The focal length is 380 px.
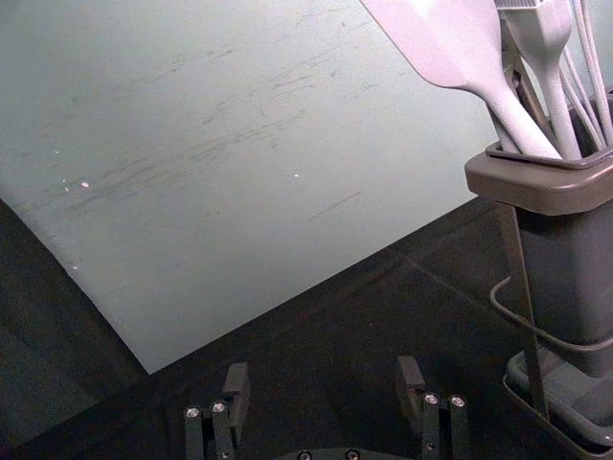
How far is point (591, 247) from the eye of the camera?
165mm

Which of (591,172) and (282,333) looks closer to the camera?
(591,172)

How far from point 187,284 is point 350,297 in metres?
0.38

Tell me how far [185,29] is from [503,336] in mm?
589

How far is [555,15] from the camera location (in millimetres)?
149

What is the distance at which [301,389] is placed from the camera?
34.7 centimetres

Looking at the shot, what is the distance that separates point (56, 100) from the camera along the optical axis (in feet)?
1.80

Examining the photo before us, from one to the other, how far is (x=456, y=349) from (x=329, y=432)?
5.00 inches

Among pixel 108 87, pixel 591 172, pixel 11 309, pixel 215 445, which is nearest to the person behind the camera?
pixel 215 445

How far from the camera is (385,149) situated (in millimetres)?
739

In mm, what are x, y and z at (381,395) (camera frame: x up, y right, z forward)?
(-144, 62, 315)

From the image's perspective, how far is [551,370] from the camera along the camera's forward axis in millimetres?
246

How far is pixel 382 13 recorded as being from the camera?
146 mm

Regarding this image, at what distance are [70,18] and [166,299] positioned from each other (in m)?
0.46

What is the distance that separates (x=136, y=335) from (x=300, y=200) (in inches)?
15.40

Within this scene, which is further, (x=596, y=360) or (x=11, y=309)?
(x=11, y=309)

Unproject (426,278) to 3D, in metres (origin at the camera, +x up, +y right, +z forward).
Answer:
(-0.057, 0.125, 0.399)

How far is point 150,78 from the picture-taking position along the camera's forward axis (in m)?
0.58

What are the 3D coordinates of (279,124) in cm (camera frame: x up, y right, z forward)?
(17.6, -5.1, 66.2)

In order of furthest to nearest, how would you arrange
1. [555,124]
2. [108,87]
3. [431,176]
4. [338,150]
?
[431,176]
[338,150]
[108,87]
[555,124]

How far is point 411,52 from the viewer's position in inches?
6.02

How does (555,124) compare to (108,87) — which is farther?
(108,87)

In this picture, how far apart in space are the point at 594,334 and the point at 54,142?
2.203 feet
